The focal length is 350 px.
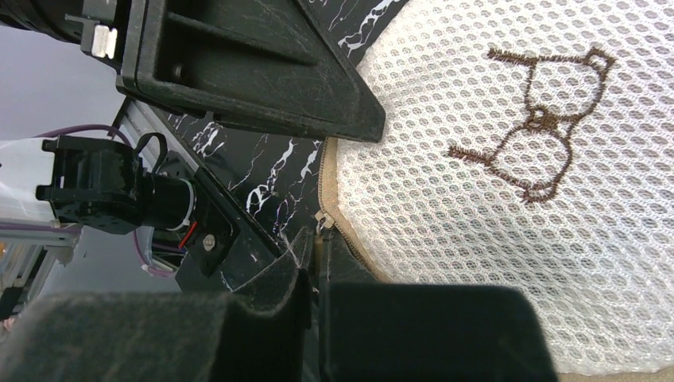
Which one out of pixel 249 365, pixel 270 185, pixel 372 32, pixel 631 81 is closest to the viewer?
pixel 249 365

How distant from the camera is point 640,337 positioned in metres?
0.109

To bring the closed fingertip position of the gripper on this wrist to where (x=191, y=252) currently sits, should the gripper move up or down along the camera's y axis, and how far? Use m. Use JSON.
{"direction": "down", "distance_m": 0.052}

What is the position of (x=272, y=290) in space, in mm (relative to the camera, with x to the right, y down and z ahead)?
(-15, 22, 78)

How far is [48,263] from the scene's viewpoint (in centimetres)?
68.6

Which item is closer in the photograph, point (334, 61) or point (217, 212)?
point (334, 61)

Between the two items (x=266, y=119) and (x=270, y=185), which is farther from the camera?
(x=270, y=185)

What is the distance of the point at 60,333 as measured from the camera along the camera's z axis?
31 millimetres

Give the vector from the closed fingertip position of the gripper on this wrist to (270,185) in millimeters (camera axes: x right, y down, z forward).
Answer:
(-62, -28, 212)

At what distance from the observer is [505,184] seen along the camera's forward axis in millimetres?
120

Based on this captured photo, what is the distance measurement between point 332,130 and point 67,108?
62.8cm

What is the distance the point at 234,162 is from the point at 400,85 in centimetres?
30.3

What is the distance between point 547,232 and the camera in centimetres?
11.4

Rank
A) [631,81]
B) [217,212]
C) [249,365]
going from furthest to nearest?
[217,212] > [631,81] > [249,365]

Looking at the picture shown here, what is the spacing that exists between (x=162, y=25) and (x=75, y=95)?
0.599 meters

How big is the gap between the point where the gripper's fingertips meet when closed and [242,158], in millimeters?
275

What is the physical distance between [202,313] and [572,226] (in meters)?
0.121

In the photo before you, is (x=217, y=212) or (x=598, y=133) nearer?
(x=598, y=133)

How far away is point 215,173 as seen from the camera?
421 mm

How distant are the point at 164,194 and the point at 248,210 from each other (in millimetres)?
98

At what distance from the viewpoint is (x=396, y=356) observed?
0.097 ft

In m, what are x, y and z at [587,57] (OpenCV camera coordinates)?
(0.085, -0.046, 0.115)

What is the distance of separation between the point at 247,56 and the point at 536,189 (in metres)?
0.109

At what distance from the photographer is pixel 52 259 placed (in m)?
0.674

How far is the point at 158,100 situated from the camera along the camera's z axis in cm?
11.9

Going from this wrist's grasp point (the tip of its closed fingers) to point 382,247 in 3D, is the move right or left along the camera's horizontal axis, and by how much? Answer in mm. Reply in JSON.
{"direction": "right", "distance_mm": 25}

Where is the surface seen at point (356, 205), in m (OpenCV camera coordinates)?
(0.008, 0.004, 0.140)
